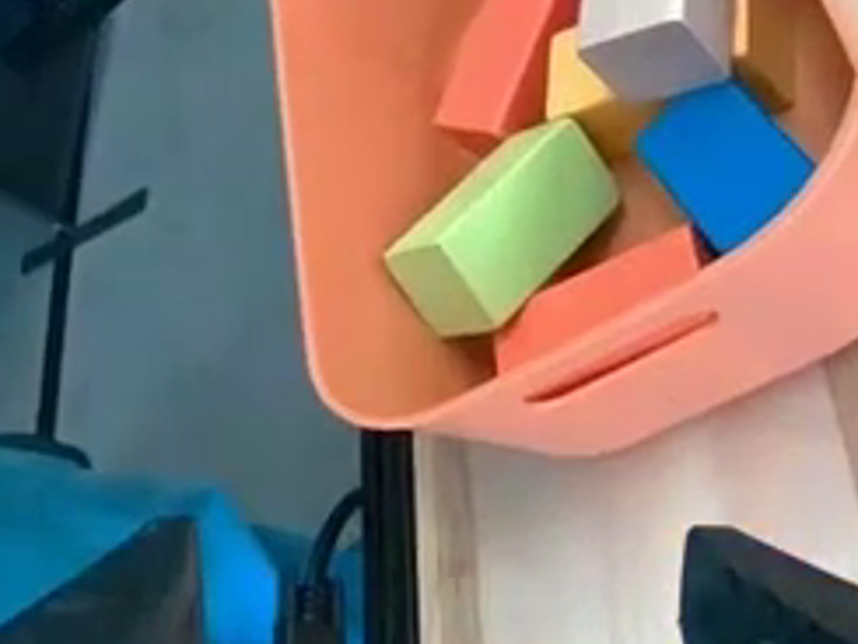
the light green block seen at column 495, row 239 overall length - 66 mm
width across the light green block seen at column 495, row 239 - 34 mm
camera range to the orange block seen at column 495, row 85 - 343 mm
